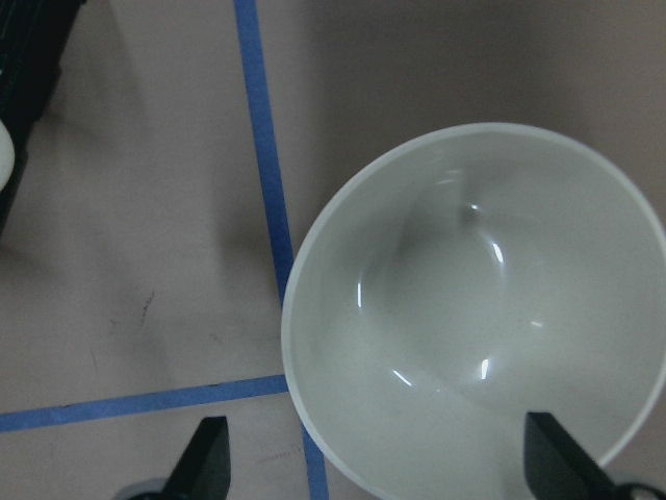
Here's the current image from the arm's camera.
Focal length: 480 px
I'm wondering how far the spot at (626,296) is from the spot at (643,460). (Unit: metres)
0.140

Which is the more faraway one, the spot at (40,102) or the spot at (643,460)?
spot at (643,460)

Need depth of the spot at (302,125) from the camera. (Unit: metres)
0.226

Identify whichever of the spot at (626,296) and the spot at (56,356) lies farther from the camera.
spot at (56,356)

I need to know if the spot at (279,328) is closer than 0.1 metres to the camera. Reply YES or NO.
NO.

